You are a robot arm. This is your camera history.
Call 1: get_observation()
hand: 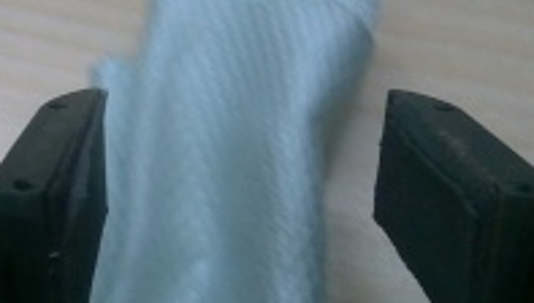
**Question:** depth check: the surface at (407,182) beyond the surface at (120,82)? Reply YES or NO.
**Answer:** NO

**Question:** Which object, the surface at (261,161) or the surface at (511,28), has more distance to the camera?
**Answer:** the surface at (511,28)

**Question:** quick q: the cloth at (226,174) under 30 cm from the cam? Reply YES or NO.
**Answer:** YES

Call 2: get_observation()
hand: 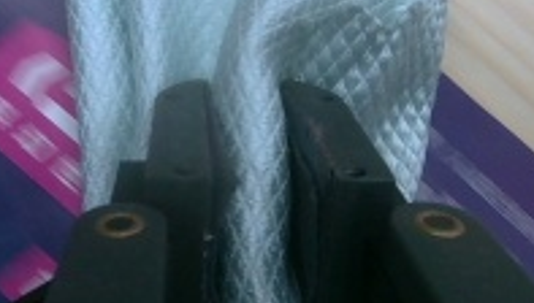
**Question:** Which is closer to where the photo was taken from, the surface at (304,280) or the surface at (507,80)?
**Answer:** the surface at (304,280)

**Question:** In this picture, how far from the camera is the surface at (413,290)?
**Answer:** 7 cm

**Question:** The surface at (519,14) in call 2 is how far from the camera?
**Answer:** 15 cm

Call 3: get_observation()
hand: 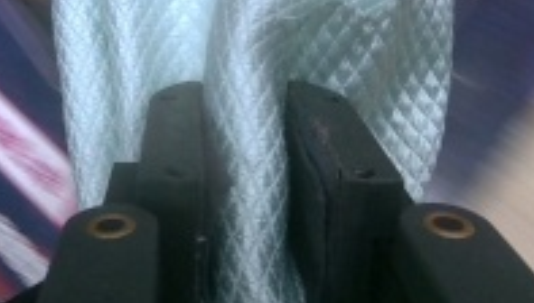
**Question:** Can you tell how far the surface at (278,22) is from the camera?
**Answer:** 9 cm

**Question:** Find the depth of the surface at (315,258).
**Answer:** 8 cm

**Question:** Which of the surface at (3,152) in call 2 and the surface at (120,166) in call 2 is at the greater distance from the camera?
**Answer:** the surface at (3,152) in call 2

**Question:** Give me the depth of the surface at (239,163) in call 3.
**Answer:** 8 cm

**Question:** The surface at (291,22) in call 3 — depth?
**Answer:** 9 cm

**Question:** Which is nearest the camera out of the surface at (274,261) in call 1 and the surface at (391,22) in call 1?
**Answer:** the surface at (274,261) in call 1

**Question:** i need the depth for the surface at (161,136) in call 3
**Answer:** 8 cm

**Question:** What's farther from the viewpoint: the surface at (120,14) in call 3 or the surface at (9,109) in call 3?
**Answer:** the surface at (9,109) in call 3

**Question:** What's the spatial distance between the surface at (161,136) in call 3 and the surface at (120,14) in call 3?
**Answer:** 3 cm

